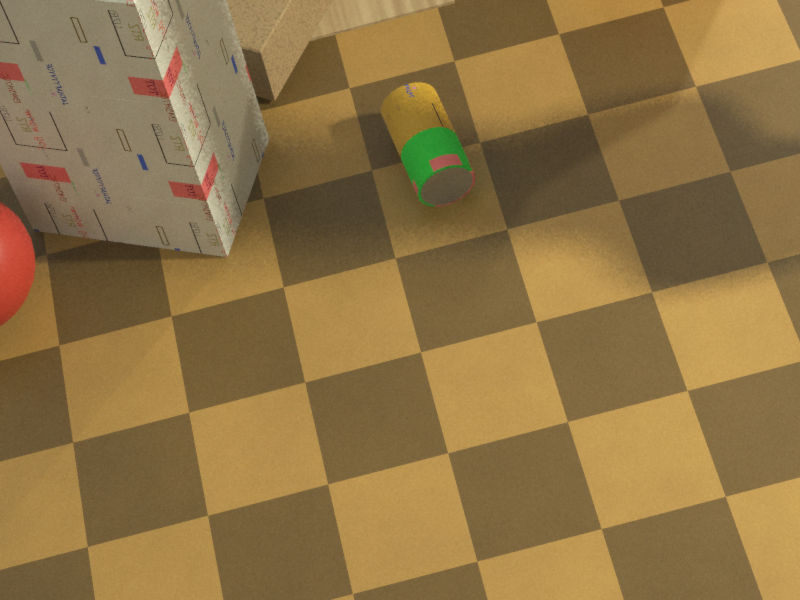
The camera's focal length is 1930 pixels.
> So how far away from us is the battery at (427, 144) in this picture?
Approx. 0.817 metres.
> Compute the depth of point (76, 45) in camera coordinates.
Approx. 0.726 metres.
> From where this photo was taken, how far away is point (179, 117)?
Approx. 0.753 metres.
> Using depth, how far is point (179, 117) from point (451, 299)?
Approx. 0.138 metres.
